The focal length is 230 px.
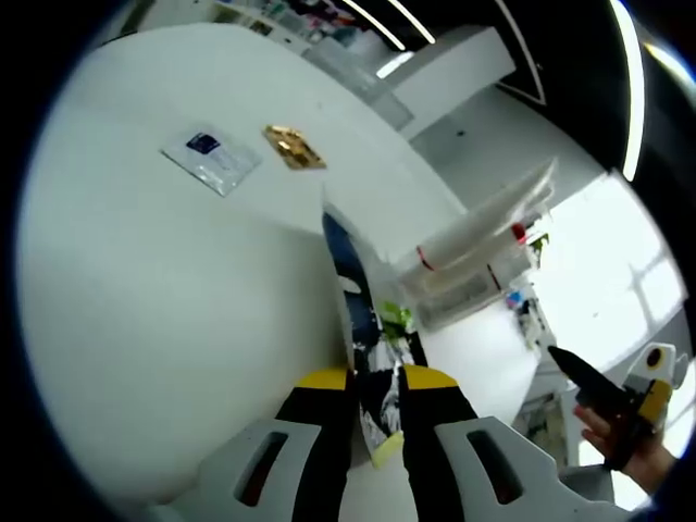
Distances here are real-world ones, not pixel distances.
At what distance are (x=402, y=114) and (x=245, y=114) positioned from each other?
183.9cm

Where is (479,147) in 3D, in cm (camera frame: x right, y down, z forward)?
(139.7, -155.4, 246.0)

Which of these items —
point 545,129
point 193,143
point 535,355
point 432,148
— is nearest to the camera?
point 193,143

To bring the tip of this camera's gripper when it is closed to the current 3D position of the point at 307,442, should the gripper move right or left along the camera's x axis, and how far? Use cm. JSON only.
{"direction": "left", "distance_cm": 1.7}

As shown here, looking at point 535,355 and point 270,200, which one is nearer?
point 270,200

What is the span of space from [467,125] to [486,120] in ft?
1.011

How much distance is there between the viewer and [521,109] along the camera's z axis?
2096 millimetres

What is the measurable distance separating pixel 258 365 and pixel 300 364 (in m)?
0.023

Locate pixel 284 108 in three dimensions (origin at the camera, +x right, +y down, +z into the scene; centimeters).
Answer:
(-11.7, -21.6, 24.2)

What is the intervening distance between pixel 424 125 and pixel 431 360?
9.600 ft

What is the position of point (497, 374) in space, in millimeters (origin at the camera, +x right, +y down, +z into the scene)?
(217, 184, 323)

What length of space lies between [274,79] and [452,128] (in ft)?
10.646

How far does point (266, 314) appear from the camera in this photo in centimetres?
10.7

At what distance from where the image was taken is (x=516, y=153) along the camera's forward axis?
213.9 centimetres

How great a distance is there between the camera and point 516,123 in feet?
7.053

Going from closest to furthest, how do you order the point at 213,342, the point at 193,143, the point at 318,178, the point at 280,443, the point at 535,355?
the point at 280,443 < the point at 213,342 < the point at 193,143 < the point at 318,178 < the point at 535,355

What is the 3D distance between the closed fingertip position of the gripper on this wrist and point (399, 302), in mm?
76

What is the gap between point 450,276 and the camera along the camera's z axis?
216 mm

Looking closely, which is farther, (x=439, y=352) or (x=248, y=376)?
(x=439, y=352)

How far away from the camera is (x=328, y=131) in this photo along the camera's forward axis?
30.6 cm

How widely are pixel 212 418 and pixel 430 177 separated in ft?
3.024

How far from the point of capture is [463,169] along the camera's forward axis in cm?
257.2

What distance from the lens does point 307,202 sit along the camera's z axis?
0.587 feet

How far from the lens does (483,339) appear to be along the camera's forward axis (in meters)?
0.341

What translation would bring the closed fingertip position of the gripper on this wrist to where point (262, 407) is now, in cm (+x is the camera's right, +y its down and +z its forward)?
(-4.5, 1.0, -4.5)

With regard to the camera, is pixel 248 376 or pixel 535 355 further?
pixel 535 355

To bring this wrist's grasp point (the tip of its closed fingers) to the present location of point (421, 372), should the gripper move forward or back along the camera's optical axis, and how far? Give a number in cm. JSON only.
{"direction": "back", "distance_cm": 2.8}
